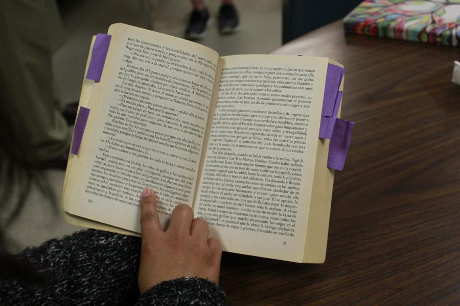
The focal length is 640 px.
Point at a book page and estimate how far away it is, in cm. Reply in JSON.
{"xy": [142, 128], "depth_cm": 59.1}
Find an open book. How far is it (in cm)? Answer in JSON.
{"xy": [205, 144], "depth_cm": 60.6}
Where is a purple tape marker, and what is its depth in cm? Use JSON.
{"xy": [331, 88], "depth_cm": 59.8}
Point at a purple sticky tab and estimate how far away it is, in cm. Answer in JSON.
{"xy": [340, 144], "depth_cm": 59.8}
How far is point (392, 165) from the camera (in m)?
0.646
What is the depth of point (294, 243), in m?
0.567
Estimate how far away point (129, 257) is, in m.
0.592
